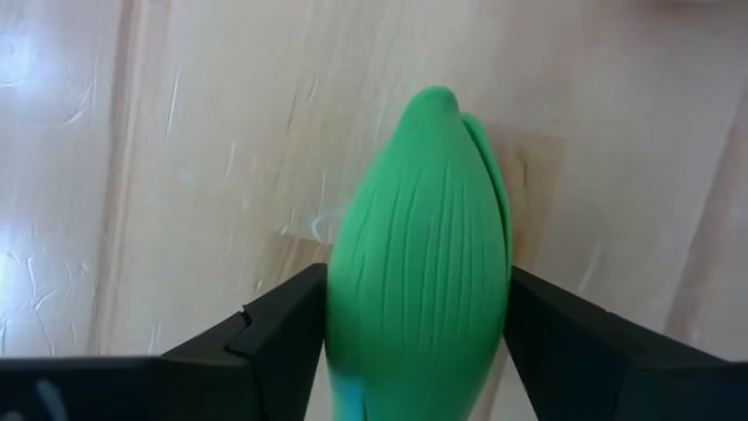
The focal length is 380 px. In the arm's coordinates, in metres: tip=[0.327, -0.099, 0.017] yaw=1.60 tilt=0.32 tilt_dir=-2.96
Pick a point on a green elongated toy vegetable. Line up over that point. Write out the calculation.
Green elongated toy vegetable: pixel (422, 257)
Where the gripper would land: (412, 280)
Error right in the picture: about 0.002 m
Error up in the picture: about 0.010 m
Picture right, in the arm's axes = (cos(yaw), sin(yaw)) = (cos(1.60), sin(1.60)) = (-0.029, 1.000)
Picture up, in the arm's axes = (-sin(yaw), cos(yaw)) = (-1.000, -0.029)
Move = error right * picture right + error up * picture up = 0.002 * (-0.029, 1.000) + 0.010 * (-1.000, -0.029) = (-0.010, 0.002) m
New position = tip + move = (0.327, -0.099) + (-0.010, 0.002) = (0.317, -0.097) m
Distance to move = sqrt((-0.010)^2 + 0.002^2) = 0.010 m
Already lined up (within 0.02 m)? 0.010 < 0.02, so yes
